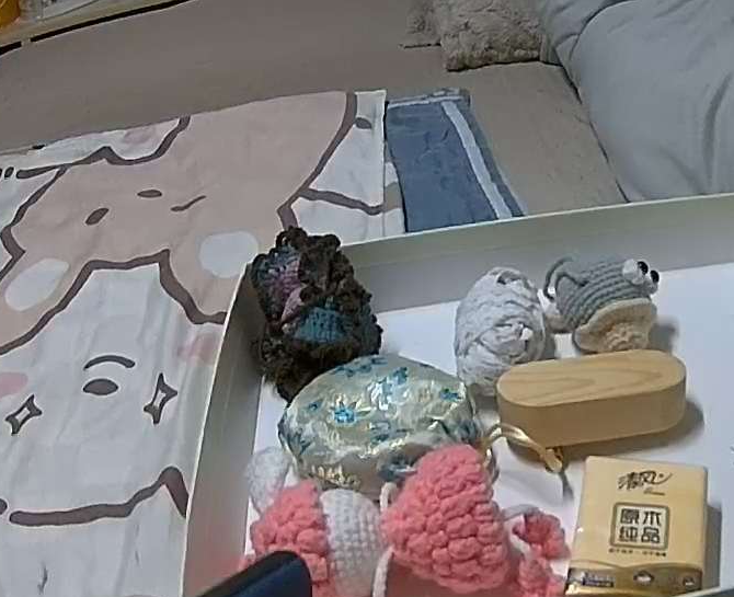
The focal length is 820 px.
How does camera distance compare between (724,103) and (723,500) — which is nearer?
(723,500)

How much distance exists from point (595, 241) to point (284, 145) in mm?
336

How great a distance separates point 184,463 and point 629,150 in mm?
395

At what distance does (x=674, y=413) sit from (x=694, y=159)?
237 mm

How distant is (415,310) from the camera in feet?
1.626

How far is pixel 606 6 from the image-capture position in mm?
703

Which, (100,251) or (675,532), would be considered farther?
(100,251)

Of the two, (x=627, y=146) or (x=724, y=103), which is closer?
(x=724, y=103)

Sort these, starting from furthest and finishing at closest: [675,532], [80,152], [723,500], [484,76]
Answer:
1. [484,76]
2. [80,152]
3. [723,500]
4. [675,532]

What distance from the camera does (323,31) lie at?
105.8cm

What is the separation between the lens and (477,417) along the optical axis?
0.376m

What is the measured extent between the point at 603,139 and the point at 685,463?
1.285 feet

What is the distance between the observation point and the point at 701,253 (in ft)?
1.575

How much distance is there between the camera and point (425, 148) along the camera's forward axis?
2.224 feet

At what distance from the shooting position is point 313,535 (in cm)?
30.5

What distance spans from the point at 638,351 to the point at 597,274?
0.159ft

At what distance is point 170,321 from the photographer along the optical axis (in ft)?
1.768

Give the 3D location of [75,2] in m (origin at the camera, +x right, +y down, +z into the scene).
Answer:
(-0.542, -0.515, 1.318)

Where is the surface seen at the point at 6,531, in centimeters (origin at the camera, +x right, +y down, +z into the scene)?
(-20.5, 12.0, 40.5)

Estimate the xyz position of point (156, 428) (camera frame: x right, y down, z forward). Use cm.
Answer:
(-12.5, 7.2, 45.8)

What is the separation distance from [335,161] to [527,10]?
0.365m

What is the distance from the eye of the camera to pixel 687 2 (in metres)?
0.644

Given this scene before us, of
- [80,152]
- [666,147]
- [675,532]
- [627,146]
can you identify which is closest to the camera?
[675,532]
